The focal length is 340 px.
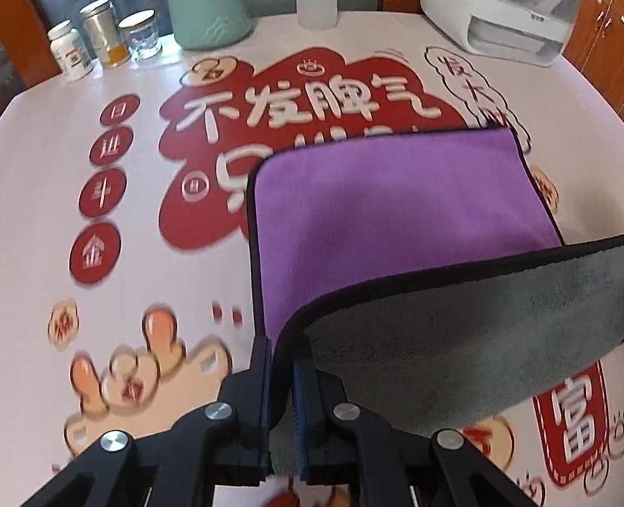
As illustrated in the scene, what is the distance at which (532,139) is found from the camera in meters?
0.330

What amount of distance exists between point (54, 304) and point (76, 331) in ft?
0.126

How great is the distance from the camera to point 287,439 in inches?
5.34

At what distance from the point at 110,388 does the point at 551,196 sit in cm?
44.3

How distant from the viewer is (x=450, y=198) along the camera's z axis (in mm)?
270

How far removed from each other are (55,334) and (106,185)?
152 mm

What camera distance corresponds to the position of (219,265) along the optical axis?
24.3cm

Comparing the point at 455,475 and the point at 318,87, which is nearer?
the point at 455,475

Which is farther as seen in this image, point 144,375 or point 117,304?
point 117,304

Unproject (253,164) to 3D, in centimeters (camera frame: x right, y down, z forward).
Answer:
(-5.1, -8.0, 28.9)

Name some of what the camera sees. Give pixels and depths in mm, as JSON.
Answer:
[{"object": "round table", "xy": [31, 231], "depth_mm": 254}, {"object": "purple towel", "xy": [384, 198], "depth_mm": 266}]

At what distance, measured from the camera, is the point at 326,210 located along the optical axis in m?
0.259

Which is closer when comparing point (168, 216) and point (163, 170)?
point (168, 216)

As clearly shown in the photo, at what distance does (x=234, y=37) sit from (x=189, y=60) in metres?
0.070

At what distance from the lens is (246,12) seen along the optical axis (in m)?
0.381

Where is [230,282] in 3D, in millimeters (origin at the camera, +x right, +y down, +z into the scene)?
(-59, 21, 237)

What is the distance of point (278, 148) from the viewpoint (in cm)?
29.9

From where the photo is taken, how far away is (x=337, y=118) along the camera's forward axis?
32.2 centimetres
